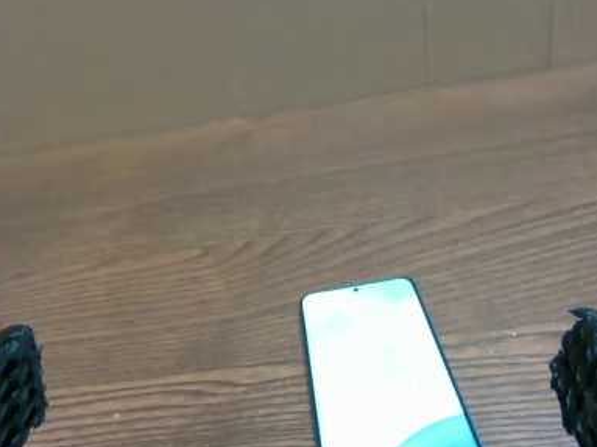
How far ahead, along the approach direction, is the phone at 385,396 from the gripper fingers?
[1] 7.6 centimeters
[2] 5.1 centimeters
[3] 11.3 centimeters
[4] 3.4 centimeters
3
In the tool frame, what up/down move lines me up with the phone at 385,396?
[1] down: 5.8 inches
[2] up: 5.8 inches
1
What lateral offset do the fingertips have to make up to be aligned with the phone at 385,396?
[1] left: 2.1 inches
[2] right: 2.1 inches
2
